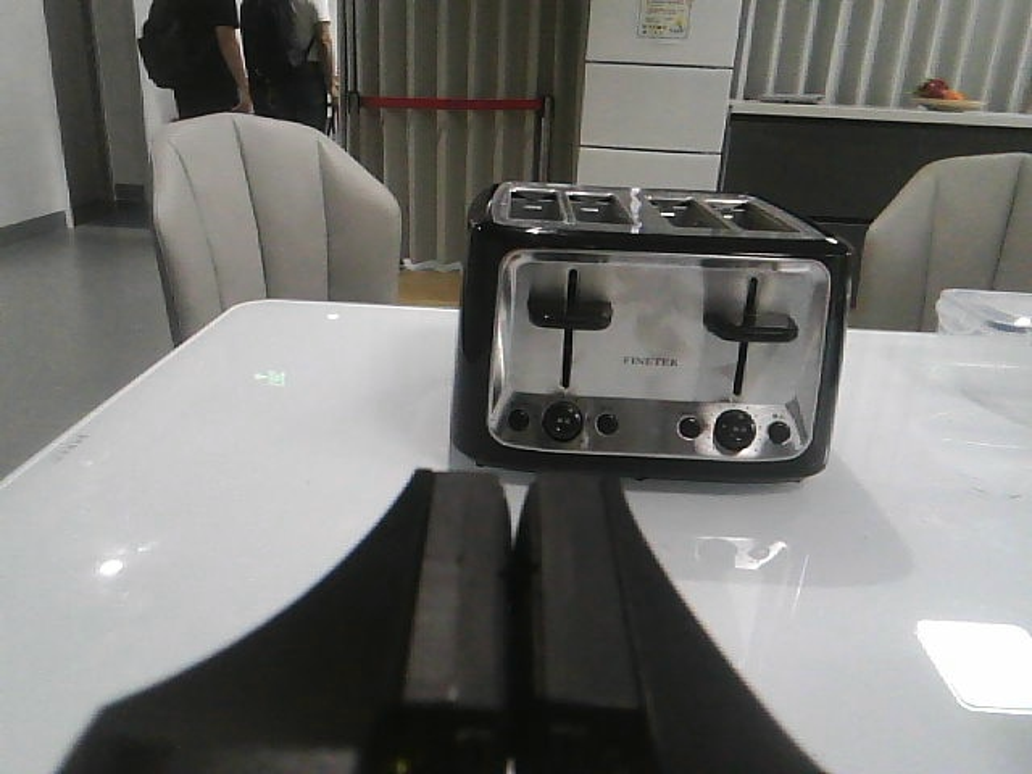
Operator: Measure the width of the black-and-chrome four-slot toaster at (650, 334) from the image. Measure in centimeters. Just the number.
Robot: 25
